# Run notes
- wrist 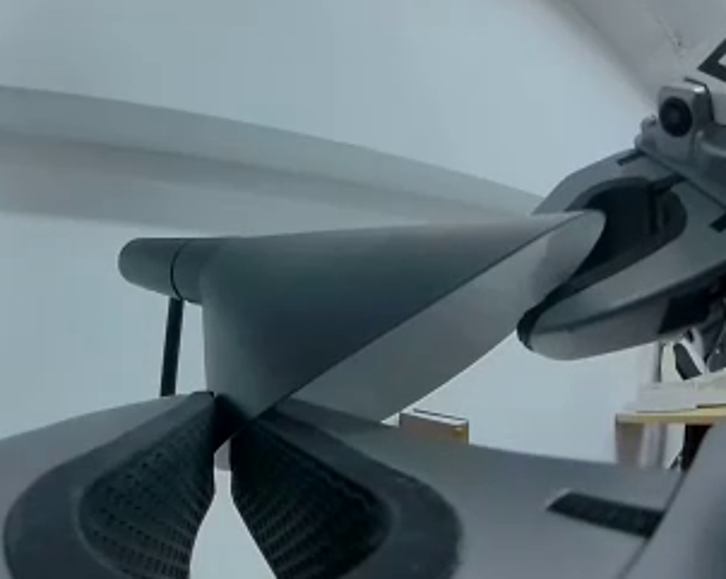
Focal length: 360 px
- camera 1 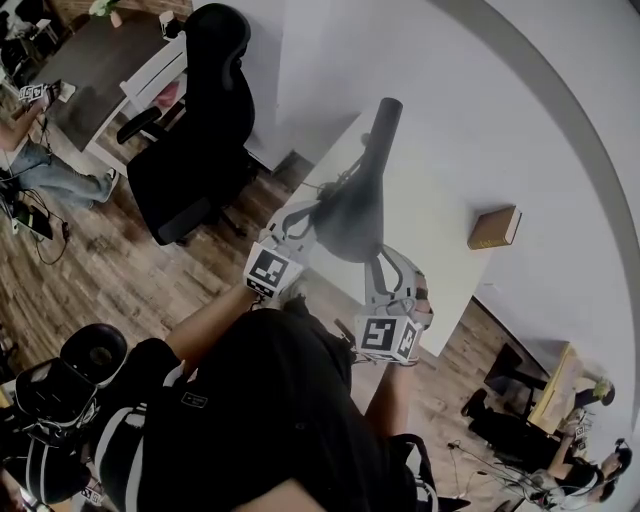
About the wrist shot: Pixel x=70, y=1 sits 333 mm from the camera.
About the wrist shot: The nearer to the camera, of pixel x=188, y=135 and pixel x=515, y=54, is pixel x=188, y=135.
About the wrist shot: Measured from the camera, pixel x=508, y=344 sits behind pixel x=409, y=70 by 298 mm.
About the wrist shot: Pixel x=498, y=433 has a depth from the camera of 1021 mm.
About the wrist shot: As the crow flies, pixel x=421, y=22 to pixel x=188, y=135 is 739 mm.
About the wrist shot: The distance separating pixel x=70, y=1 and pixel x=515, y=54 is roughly 1368 mm.
